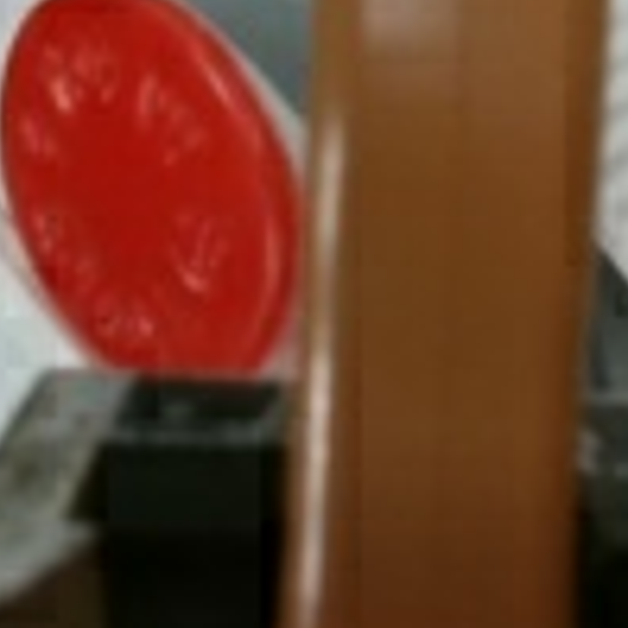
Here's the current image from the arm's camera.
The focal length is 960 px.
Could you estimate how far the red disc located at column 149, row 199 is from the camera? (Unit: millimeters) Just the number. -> 146
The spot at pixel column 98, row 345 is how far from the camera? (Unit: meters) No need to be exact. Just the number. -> 0.17
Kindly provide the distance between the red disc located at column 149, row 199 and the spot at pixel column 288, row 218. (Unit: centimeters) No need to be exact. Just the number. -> 3
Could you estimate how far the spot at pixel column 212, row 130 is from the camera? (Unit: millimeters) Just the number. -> 132
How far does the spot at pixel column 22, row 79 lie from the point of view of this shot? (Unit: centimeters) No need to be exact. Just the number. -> 16
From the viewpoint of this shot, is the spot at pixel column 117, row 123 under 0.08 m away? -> nope
